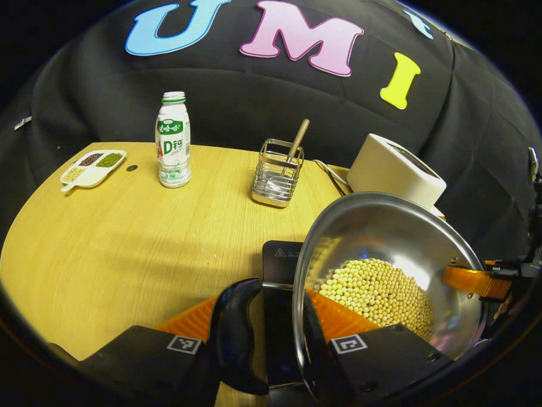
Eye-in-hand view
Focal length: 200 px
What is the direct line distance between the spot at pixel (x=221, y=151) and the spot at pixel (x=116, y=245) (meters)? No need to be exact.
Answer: 0.39 m.
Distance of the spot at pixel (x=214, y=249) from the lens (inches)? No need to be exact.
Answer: 10 in.
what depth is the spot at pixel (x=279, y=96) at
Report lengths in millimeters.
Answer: 494 mm.
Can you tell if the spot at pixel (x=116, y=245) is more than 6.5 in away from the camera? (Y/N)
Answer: Y.
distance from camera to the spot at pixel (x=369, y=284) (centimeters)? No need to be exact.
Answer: 18 cm.
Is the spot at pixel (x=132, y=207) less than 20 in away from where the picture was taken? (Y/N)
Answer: Y.
